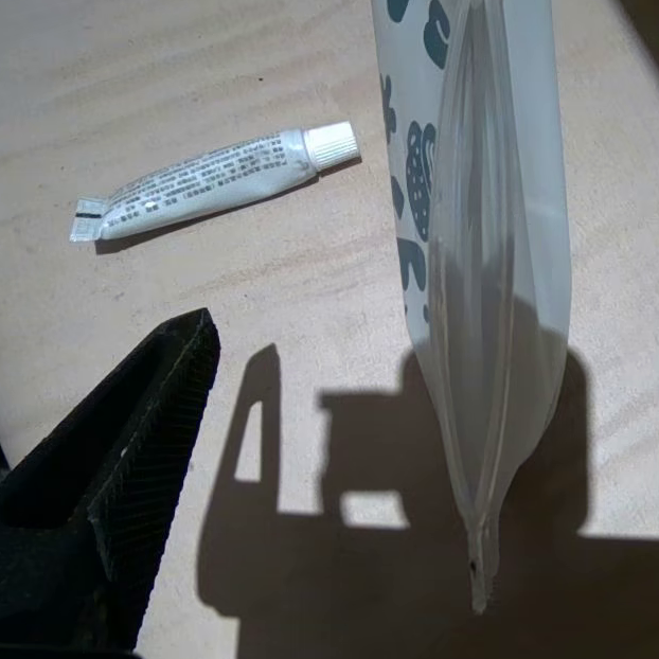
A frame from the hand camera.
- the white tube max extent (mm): 76
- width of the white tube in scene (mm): 14
